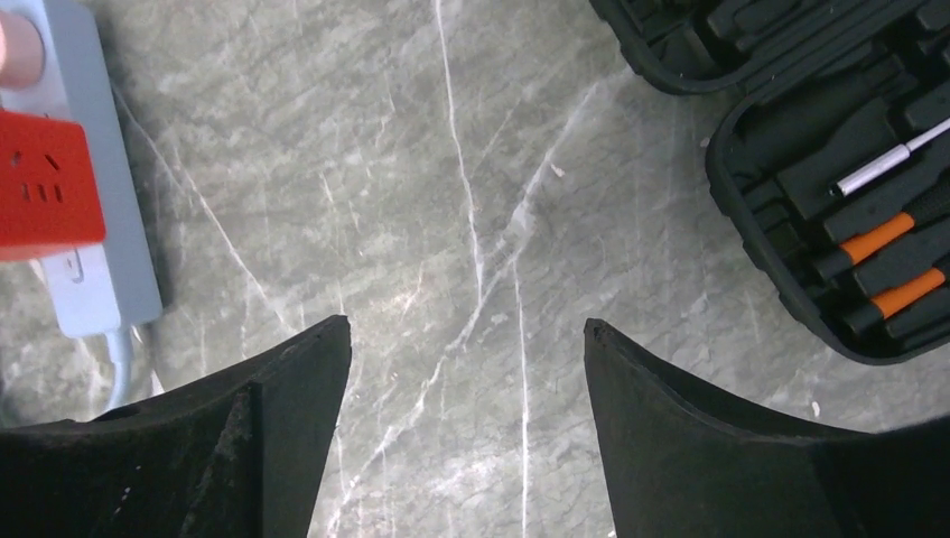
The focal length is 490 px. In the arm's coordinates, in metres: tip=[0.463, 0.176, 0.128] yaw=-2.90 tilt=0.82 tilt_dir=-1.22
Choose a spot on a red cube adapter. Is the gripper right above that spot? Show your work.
Red cube adapter: at (50, 210)
Where the gripper would land: (497, 289)
Gap right in the image ≈ -0.194 m
Gap up in the image ≈ 0.040 m
Image right, in the arm's axes = (cos(yaw), sin(yaw)) = (cos(-2.90), sin(-2.90)) = (-0.971, -0.239)
Image up, in the arm's axes = (-sin(yaw), cos(yaw)) = (0.239, -0.971)
Move = gap right · image right + gap up · image up = -0.194 · (-0.971, -0.239) + 0.040 · (0.239, -0.971) = (0.198, 0.008) m
New position = tip + move = (0.463, 0.176) + (0.198, 0.008) = (0.661, 0.184) m
Length of the move = √(0.198² + 0.008²) = 0.198 m
Lined up (within 0.02 m)? 0.198 ≥ 0.02, so no
